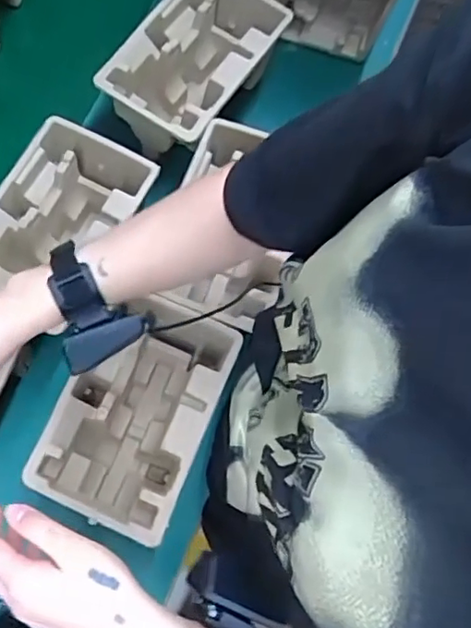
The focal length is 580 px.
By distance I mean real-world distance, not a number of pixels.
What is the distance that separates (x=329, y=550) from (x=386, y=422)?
0.229ft

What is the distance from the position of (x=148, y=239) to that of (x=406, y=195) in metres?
0.206

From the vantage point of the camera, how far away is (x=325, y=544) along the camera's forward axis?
28.7 cm

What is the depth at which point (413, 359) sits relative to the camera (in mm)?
256

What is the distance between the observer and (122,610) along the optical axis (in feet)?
1.167

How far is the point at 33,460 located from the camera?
20.46 inches

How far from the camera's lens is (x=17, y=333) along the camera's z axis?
0.430 meters

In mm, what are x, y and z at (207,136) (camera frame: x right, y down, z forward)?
(-40, -200, 661)

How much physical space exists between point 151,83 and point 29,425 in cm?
44.2

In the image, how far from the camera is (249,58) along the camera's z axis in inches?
27.53

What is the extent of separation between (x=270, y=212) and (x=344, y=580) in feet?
0.788

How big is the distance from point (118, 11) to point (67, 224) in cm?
58.5

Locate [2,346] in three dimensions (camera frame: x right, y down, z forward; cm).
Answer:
(-18.7, 2.7, 42.8)

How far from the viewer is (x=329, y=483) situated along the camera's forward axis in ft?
0.974

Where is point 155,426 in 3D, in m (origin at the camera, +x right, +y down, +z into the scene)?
(-0.095, 0.125, 0.630)

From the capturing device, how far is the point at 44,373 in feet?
2.106

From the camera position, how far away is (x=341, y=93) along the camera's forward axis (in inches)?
35.72
